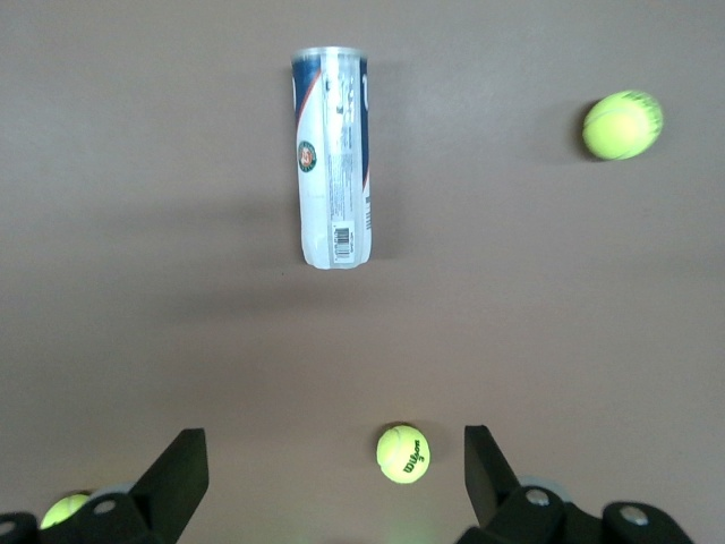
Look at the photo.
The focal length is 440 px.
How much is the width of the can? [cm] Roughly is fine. 7 cm.
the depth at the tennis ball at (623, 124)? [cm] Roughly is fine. 42 cm.
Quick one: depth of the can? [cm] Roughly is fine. 41 cm.
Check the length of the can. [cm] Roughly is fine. 21 cm.
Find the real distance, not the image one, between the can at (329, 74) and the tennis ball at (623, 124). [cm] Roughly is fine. 29 cm.
